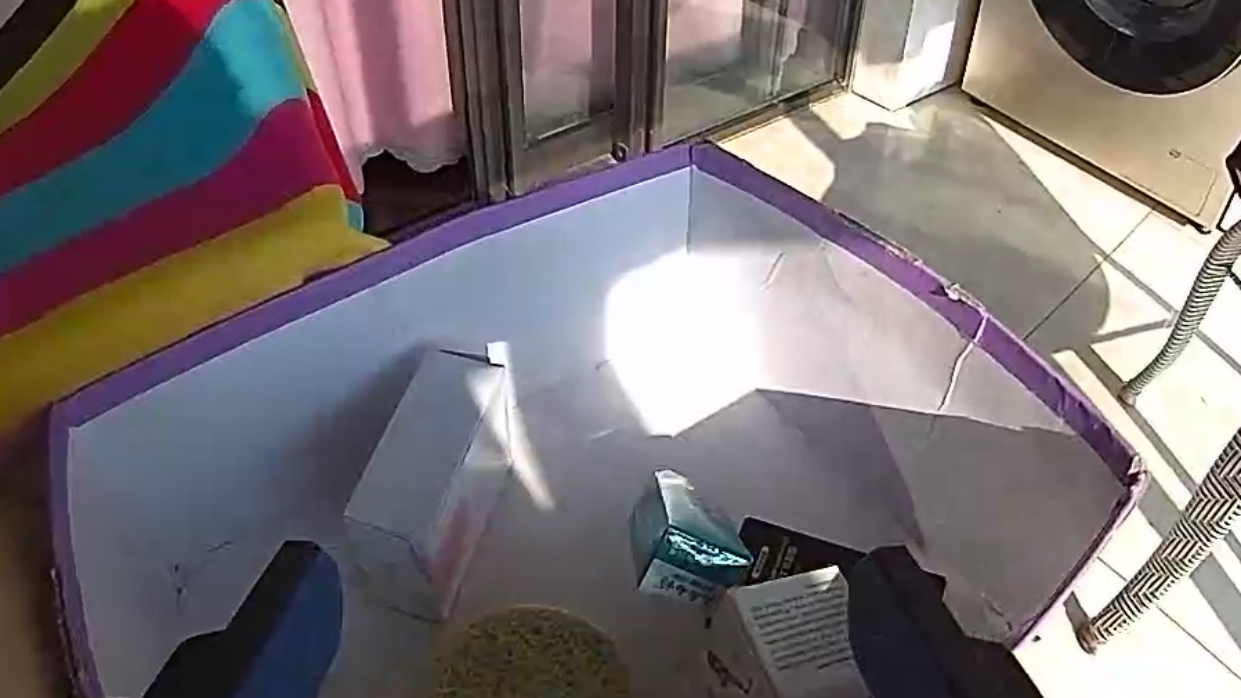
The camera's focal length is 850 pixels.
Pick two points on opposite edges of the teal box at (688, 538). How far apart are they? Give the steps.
Real size: about 5.0 cm
Edge pixels: (678, 475), (698, 598)
Size in pixels = sqrt((698 - 678)^2 + (598 - 475)^2) = 125 px
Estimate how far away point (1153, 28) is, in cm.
116.0
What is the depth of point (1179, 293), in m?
1.17
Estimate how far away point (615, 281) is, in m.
0.39
